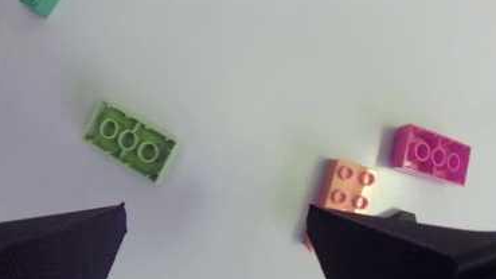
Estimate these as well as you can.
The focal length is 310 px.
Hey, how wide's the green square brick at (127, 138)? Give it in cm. 2.9 cm
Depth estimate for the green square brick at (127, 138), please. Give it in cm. 19.8 cm
